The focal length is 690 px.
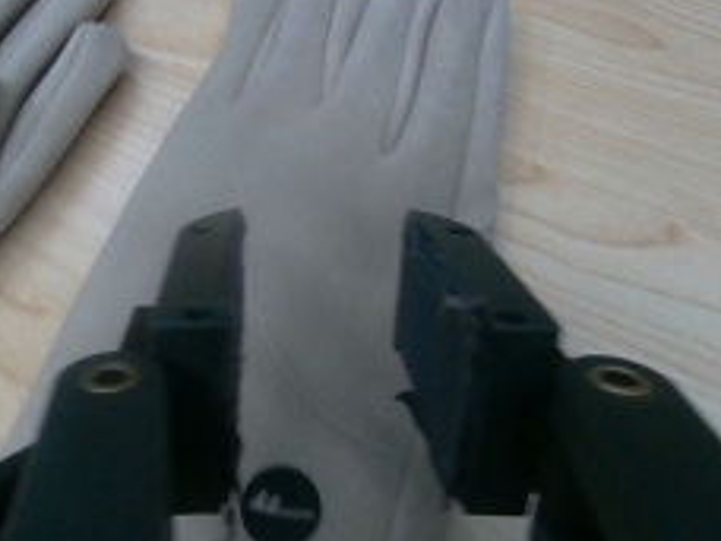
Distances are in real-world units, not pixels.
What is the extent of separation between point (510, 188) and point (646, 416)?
114 mm

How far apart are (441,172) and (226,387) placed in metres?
0.104

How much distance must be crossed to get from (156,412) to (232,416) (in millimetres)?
14

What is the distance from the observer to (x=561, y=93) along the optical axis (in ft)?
0.637

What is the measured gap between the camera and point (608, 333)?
0.163 metres

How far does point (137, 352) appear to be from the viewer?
0.075 meters

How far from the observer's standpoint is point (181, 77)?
18.9 cm

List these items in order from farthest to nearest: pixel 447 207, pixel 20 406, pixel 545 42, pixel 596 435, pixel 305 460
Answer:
pixel 545 42 → pixel 447 207 → pixel 20 406 → pixel 305 460 → pixel 596 435

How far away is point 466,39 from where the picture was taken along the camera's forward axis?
18.4 centimetres

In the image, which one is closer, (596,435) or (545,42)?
(596,435)

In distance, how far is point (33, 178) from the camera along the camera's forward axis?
0.521 feet

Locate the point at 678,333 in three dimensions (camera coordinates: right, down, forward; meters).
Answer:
(0.069, 0.014, 0.165)

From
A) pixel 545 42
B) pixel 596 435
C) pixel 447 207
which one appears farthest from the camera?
pixel 545 42

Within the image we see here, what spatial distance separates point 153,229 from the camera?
0.511ft

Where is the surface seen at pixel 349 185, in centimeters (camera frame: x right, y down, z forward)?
(-0.3, -2.0, 16.0)

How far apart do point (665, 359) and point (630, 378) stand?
93 millimetres

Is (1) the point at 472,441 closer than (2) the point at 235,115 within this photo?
Yes

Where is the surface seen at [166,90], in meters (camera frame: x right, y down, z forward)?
(-0.055, -0.051, 0.186)

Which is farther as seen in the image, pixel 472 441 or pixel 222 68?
pixel 222 68

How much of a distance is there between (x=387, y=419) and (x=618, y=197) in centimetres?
9.3

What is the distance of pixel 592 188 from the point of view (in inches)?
7.12

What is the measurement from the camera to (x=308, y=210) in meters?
0.154

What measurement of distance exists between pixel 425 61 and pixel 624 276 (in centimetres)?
7.2
